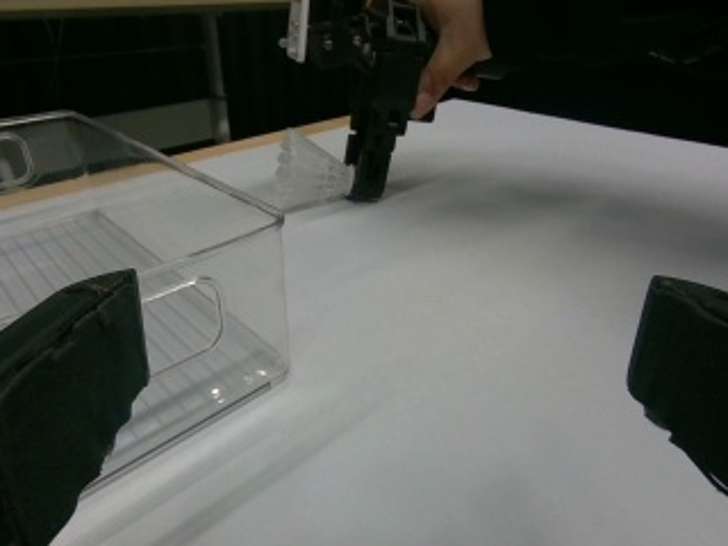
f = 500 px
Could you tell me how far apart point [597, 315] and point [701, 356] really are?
approx 21.3 centimeters

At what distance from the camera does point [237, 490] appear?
17.6 centimeters, roughly.

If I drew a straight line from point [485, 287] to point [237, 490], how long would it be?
About 18.3 centimeters, straight-line.

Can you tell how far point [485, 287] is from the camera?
29.8 centimeters from the camera.

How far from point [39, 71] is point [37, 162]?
Close to 182.5 centimeters.

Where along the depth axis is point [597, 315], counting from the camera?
Approximately 27.7 centimeters.

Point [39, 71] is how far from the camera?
Looks like 175.2 centimeters.

